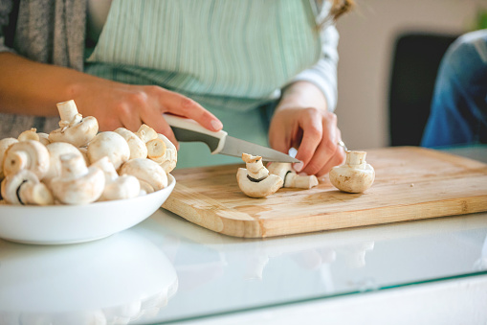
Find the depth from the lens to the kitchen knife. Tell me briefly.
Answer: Close to 107.1 cm.
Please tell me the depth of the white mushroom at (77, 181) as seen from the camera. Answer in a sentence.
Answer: That's 77.5 cm.
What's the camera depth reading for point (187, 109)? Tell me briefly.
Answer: About 106.1 cm.
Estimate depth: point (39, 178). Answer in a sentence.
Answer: It's 79.4 cm away.
